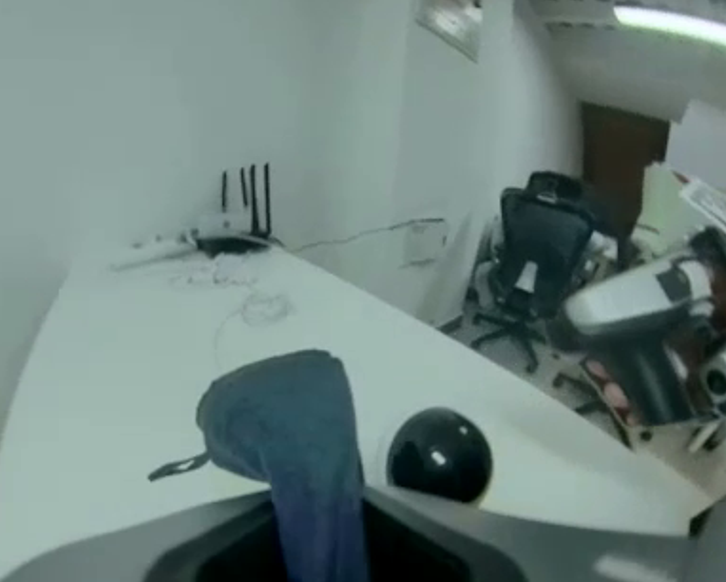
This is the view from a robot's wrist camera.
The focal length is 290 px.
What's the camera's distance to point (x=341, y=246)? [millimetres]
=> 1064 millimeters.
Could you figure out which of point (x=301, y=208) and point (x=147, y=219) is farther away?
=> Point (x=301, y=208).
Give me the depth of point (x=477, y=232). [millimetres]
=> 1718 millimeters.
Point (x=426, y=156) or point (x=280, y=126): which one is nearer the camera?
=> Point (x=280, y=126).
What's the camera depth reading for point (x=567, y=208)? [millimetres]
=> 1273 millimeters.
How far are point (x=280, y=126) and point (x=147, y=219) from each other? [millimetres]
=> 538 millimeters.
